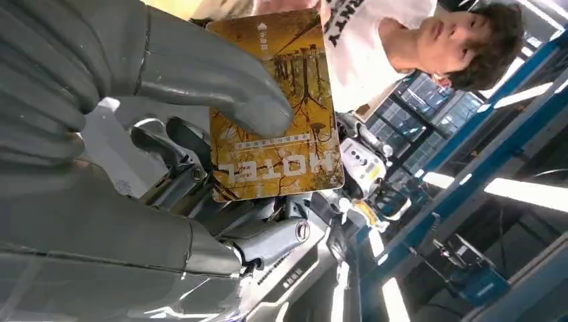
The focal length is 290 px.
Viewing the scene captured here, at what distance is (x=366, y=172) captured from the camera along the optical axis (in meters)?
1.957

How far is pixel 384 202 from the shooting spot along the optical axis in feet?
6.918
